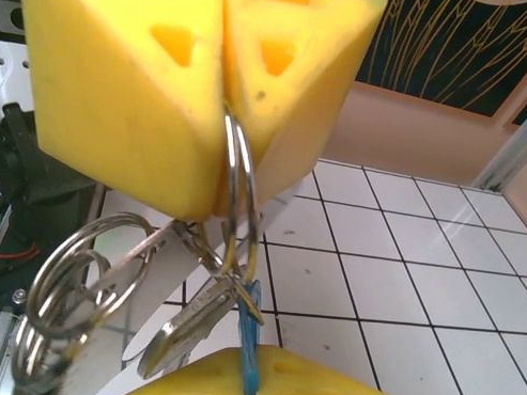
1. In 3D, how far are the fingertips from the thin blue-headed key at pixel 248,356? In centimetres, please. Number only.
1.6
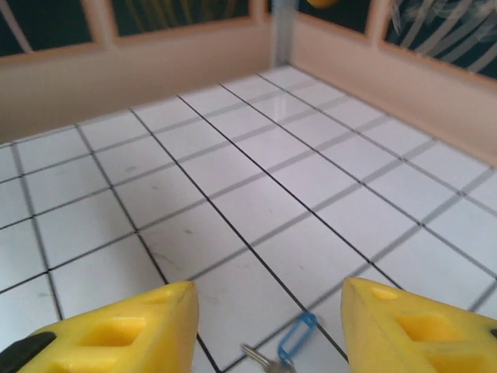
2. In 3D, how far are the fingertips from the blue tag at pixel 295,336? In centimetres, please. Number only.
25.4
